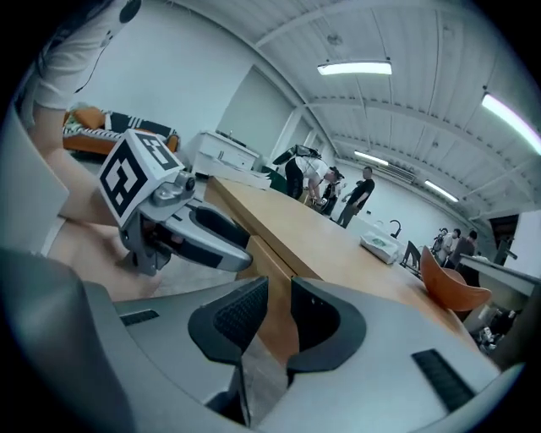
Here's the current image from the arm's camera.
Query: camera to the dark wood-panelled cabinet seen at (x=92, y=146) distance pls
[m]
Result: This photo doesn't show any dark wood-panelled cabinet.
